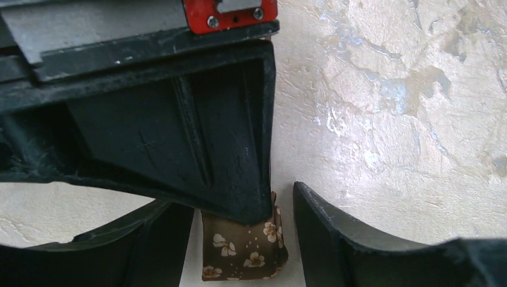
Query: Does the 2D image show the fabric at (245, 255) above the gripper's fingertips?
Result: No.
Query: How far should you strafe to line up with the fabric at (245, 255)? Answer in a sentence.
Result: The TCP must translate sideways to align with the fabric at (245, 255), by 0.2 cm right.
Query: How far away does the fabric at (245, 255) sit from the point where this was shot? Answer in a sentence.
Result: Along the camera's viewing axis, the fabric at (245, 255) is 12.2 cm out.
